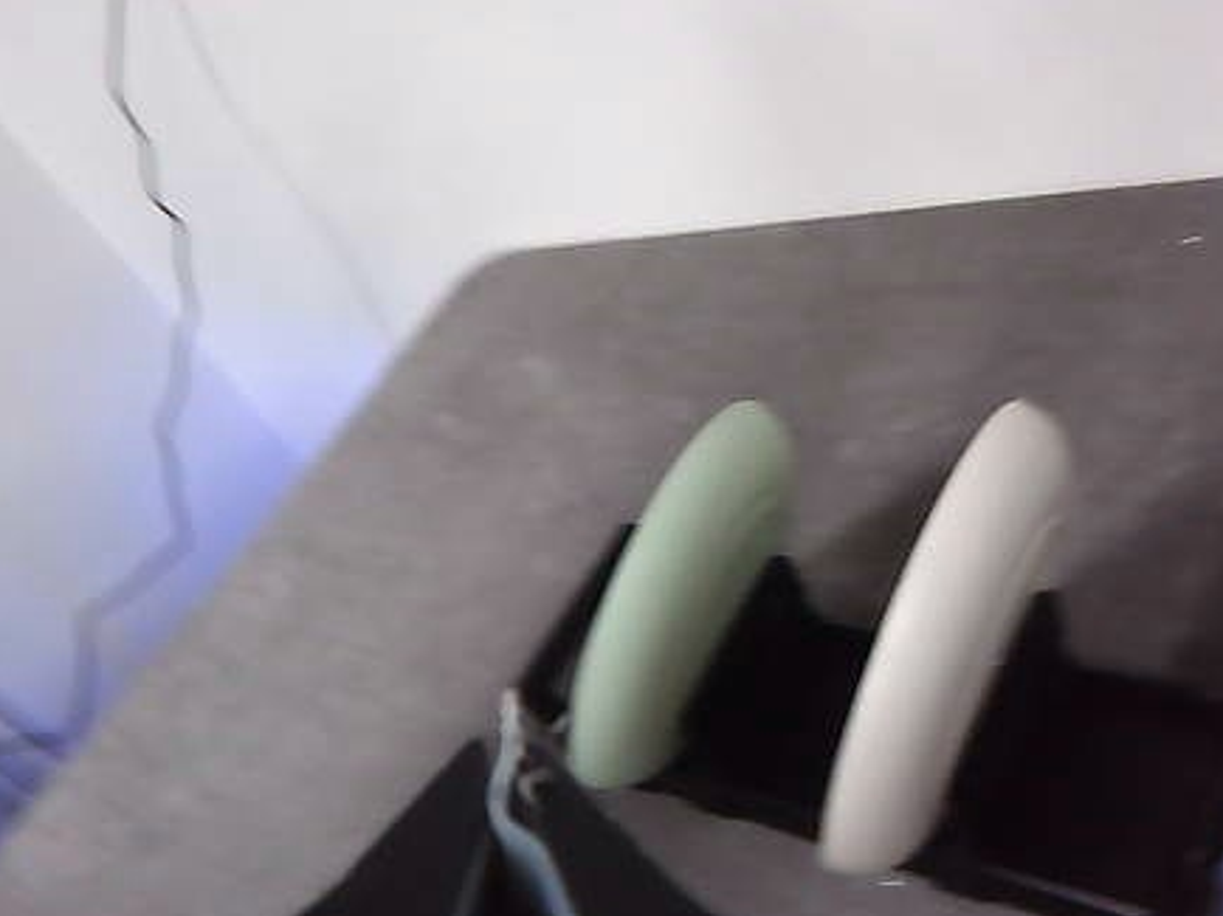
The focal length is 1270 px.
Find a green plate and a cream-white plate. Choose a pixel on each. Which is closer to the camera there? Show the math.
Green plate: pixel (680, 590), depth ~ 55.1 cm
Cream-white plate: pixel (948, 629), depth ~ 43.9 cm
Compare the depths: 43.9 < 55.1
Closer: cream-white plate
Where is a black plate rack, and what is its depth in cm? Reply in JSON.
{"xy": [1077, 742], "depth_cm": 56.0}
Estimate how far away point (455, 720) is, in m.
0.789
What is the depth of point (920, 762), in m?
0.452
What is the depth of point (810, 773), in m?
0.623
